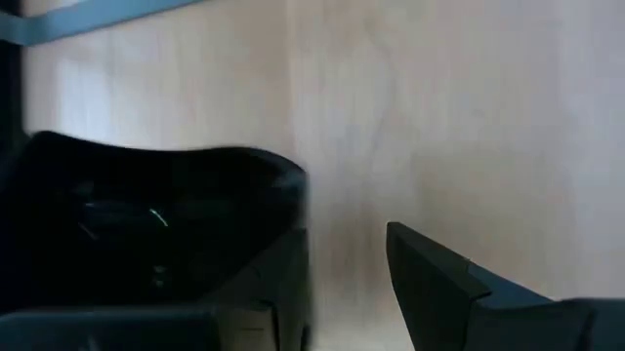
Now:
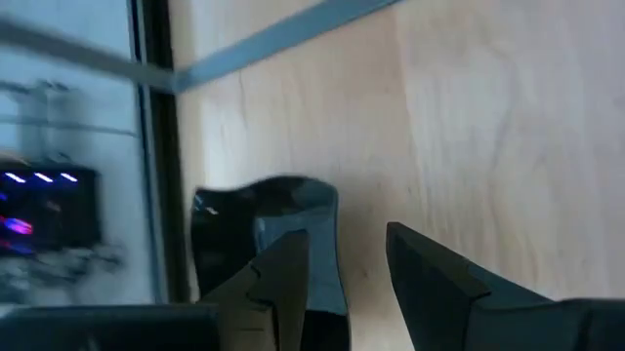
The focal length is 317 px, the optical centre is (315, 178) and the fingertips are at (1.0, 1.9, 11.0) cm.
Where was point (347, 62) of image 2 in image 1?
[232, 33]
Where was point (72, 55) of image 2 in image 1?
out of view
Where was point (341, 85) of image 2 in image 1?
[224, 58]
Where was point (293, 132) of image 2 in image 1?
[167, 106]
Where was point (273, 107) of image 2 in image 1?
[147, 75]
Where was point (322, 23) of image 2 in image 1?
out of view
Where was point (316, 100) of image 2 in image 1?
[196, 73]
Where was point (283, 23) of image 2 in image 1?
out of view
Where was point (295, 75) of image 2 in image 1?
[174, 41]
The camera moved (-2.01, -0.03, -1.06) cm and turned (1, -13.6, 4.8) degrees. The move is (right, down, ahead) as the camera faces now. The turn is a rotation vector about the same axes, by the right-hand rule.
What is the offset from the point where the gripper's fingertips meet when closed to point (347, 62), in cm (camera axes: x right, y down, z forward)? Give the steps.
Same point in image 1: (232, 33)
Lens distortion: small
Corrected for the turn = (232, 33) rotated by (-1, 13.6, -4.8) degrees = (298, 49)
Parallax in x = 298 - 347 = -49 px
Pixels from centre = 298 - 315 = -17 px
Depth = (focal length × move right - pixels from centre × move ahead) / parallax = (317 × (-2.01) - (-17) × (-1.06)) / (-49) = (-637.17 - 18.02) / (-49) = -655.19 / (-49) = 13.4 cm
Right of the camera = (x - centre x) × depth / focal length = (347 - 315) × 13.4 / 317 = 1.4 cm
Down from the camera = (y - centre y) × depth / focal length = (62 - 178) × 13.4 / 317 = -4.9 cm
From the fingertips = (right, down, depth) - fingertips = (1.4, -4.9, 13.4) - (1.0, 1.9, 11.0) = (0.4, -6.8, 2.4) cm
Would closing now pinch that exact spot? no
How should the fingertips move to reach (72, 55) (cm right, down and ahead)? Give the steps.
Same point in image 1: out of view, so can't triangulate
Depth by eye ≈ 17.3 cm
Right of the camera ≈ -13.4 cm
Down from the camera ≈ -6.9 cm
From the fingertips = (right, down, depth) - fingertips = (-13.4, -6.9, 17.3) - (1.0, 1.9, 11.0) = (-14.4, -8.8, 6.3) cm
Would closing now pinch that exact spot? no
